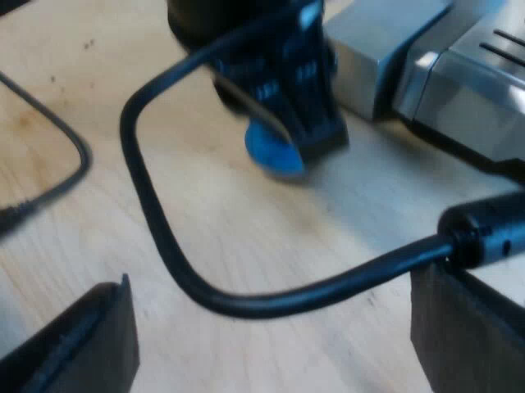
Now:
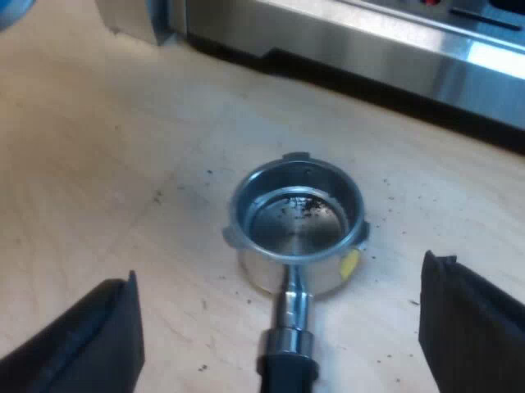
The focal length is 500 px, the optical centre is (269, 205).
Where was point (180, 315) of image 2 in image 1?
out of view
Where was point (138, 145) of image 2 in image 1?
[351, 233]
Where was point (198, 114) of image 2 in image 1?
[414, 209]
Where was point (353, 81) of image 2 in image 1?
out of view
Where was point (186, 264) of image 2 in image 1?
out of view
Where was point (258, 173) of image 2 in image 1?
hidden
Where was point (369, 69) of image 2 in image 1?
out of view
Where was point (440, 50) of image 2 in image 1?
out of view
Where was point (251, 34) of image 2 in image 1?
[489, 138]
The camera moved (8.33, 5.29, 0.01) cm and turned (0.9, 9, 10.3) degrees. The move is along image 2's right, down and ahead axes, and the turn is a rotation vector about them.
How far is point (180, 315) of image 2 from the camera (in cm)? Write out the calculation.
Same point in image 1: out of view, so can't triangulate
Depth by eye ≈ 23.4 cm
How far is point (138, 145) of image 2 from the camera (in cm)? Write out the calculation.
Same point in image 1: (351, 233)
Lens distortion: small
With the camera's turn undone = (351, 233) rotated by (-0.9, -9, -10.3) degrees = (277, 232)
Disparity in x = 277 − 138 = 139 px
Pixels from centre = 277 − 269 = 8 px
Depth = (focal length × move right − pixels from centre × move ahead) ÷ disparity = (500 × 8.33 − 8 × 0.01) ÷ 139 = (4165 − 0.08) ÷ 139 = 4164.92 ÷ 139 = 30.0 cm
